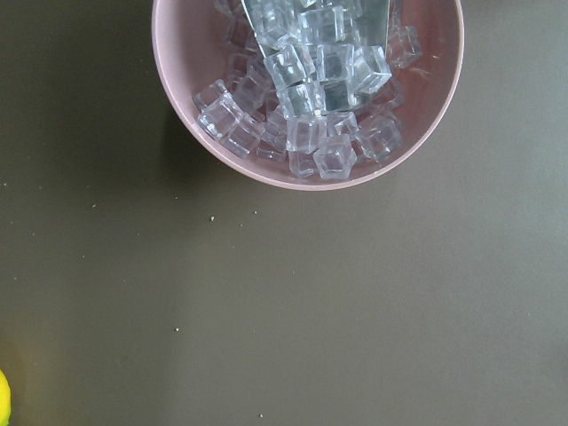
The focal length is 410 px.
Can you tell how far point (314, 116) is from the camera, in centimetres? That's 28.0 centimetres.
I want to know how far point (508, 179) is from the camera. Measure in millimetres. 374 millimetres, roughly.
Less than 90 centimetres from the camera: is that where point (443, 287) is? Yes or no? yes
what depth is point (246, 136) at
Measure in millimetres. Approximately 290 millimetres.
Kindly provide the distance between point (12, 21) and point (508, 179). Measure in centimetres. That's roughly 44.9 centimetres.
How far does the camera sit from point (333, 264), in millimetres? Roughly 363 millimetres.
